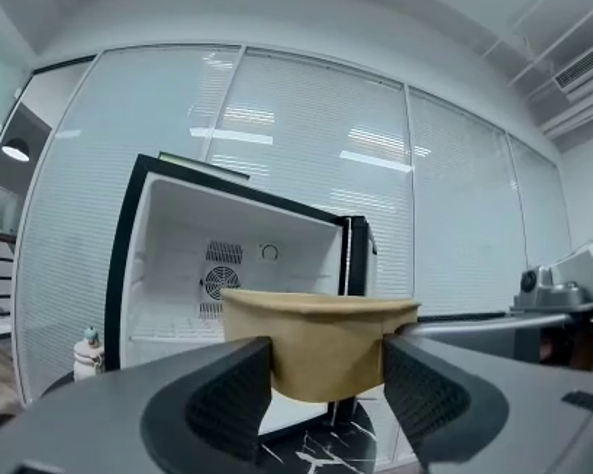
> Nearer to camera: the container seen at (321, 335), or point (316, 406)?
The container seen at (321, 335).
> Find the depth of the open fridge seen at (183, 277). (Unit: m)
0.476 meters.
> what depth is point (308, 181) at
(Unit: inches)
40.1 inches.
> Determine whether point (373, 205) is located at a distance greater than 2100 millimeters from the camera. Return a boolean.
False
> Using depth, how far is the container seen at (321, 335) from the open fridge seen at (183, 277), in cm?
47.6 centimeters.
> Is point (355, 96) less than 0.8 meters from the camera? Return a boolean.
False
